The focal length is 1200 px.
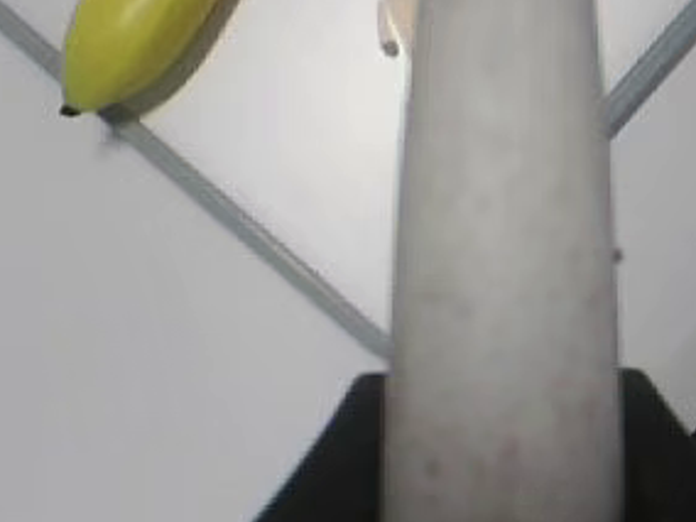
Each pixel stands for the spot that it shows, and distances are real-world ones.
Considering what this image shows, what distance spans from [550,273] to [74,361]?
0.357m

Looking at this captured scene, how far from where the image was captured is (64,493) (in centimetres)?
42.9

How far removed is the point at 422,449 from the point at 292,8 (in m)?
0.334

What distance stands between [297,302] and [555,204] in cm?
32.3

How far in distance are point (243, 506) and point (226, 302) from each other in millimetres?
68

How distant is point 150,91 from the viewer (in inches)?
16.46

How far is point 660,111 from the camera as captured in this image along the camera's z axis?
0.388 m

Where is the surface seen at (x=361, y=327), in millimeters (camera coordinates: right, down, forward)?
(5, 22, 403)

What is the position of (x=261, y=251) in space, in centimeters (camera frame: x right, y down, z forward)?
(-2.9, -0.3, 41.1)

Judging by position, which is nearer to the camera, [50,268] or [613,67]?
[613,67]

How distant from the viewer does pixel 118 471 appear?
42.5cm

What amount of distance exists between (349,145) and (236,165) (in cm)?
3.9

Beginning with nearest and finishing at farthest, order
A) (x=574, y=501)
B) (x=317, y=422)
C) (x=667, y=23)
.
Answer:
(x=574, y=501) → (x=667, y=23) → (x=317, y=422)

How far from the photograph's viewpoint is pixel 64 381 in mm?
429

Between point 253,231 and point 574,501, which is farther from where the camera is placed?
point 253,231

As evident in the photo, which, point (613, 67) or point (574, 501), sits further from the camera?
point (613, 67)

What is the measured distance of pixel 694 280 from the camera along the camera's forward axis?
0.385 m

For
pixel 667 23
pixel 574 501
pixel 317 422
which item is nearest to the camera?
pixel 574 501

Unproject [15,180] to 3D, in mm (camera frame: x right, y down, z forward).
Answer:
(-112, -28, 432)

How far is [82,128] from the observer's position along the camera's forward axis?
428mm

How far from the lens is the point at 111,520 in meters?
0.425

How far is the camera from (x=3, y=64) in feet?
1.422

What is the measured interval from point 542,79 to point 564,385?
24 millimetres
